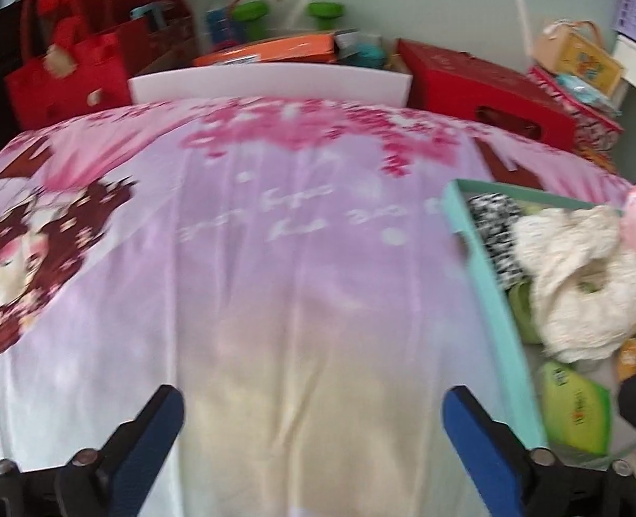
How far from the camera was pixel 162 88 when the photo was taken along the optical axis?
406 mm

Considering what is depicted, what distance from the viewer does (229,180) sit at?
270 millimetres

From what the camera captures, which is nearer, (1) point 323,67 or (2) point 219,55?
(1) point 323,67

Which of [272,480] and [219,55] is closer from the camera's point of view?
[272,480]

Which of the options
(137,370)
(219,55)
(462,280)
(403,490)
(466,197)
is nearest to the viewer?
(403,490)

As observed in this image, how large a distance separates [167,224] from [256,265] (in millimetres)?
83

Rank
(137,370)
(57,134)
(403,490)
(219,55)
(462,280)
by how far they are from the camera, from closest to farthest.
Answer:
1. (403,490)
2. (137,370)
3. (462,280)
4. (57,134)
5. (219,55)

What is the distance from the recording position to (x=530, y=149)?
14.77 inches

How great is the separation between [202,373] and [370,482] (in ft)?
0.347

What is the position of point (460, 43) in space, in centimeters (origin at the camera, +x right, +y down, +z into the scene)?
(33.0, -51.4, 59.5)

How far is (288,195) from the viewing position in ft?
0.857

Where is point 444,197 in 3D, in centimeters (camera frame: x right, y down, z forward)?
(10.7, -5.4, 26.3)

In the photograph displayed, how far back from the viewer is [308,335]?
18.2cm

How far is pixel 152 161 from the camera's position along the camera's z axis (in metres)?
0.288

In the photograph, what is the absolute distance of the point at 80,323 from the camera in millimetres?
170

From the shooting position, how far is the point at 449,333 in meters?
0.189

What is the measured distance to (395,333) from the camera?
0.187 metres

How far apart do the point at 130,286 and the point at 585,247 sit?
0.275 m

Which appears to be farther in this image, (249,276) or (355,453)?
(249,276)

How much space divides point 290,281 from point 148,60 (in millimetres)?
504

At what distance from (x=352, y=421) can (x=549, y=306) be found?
129 mm

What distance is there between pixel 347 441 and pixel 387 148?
27.6cm

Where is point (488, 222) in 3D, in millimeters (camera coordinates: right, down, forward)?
(122, -28, 212)
